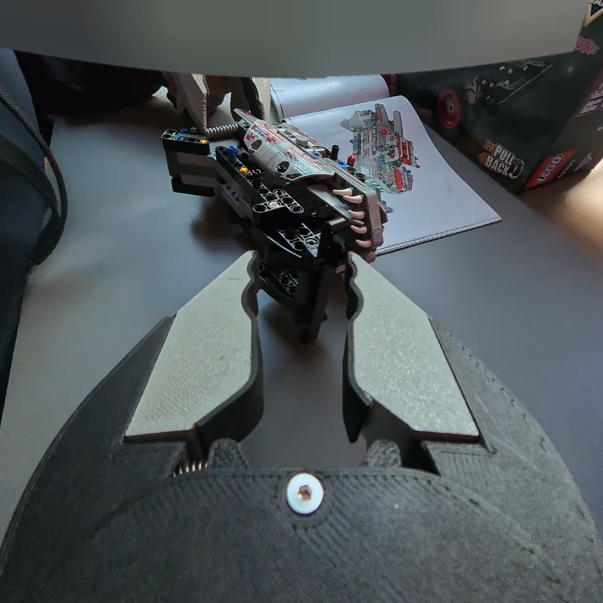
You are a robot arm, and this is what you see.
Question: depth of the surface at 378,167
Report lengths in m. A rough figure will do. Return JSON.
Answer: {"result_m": 0.27}

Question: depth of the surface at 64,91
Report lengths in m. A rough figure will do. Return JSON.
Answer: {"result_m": 0.31}

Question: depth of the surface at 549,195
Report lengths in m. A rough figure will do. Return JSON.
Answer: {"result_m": 0.25}

